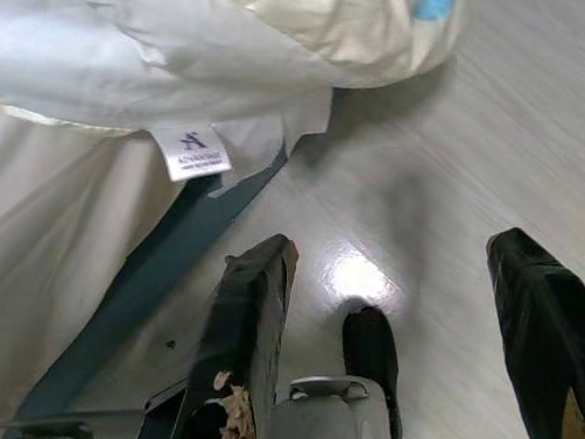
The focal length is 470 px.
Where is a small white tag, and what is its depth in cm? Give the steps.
Position in the image: (194, 149)
Edge pixels: (186, 127), (196, 176)
Size in the image = sqrt((196 - 186)**2 + (176 - 127)**2) = 50 px
Physical size ~ 2.8 cm
Depth = focal length * physical size / size in the image = 470 * 2.8 / 50 = 26.3 cm
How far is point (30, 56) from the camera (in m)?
0.197
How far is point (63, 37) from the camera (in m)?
0.192
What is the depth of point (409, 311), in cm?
63.1
